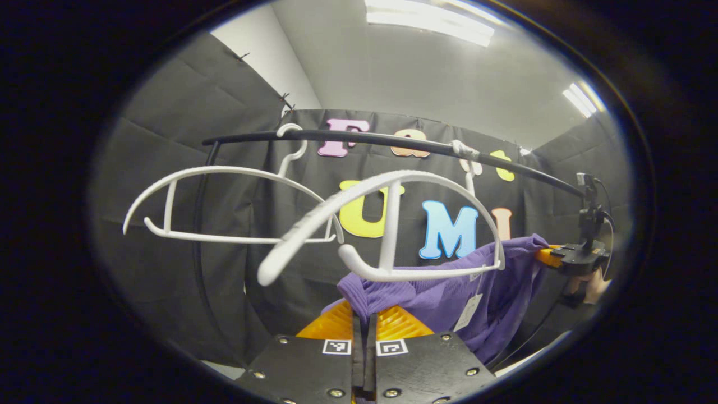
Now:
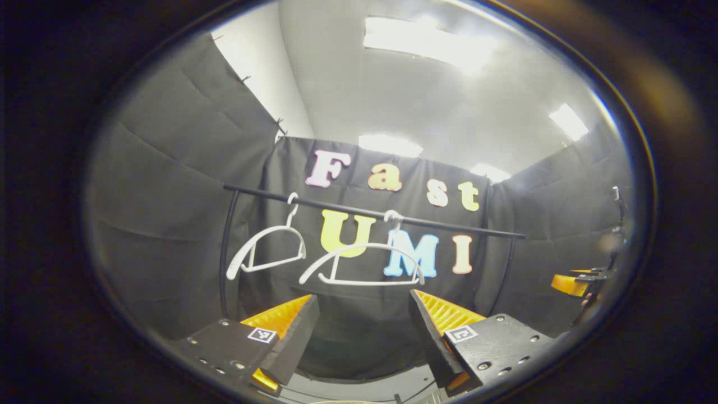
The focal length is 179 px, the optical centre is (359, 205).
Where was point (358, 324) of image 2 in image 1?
hidden
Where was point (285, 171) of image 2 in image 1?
hidden
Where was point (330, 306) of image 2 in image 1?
hidden
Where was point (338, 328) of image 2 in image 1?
hidden
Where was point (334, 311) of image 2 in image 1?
hidden
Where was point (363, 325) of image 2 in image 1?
hidden
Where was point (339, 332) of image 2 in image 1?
hidden
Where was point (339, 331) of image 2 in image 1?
hidden
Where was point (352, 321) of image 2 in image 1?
hidden
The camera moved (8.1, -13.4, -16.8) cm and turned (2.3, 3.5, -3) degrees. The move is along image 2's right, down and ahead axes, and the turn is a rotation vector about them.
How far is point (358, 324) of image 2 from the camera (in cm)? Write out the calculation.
Match in image 1: hidden, so can't triangulate
Depth by eye ≈ 78.3 cm
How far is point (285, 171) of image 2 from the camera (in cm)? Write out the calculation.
Match in image 1: hidden, so can't triangulate
Depth by eye ≈ 108.8 cm
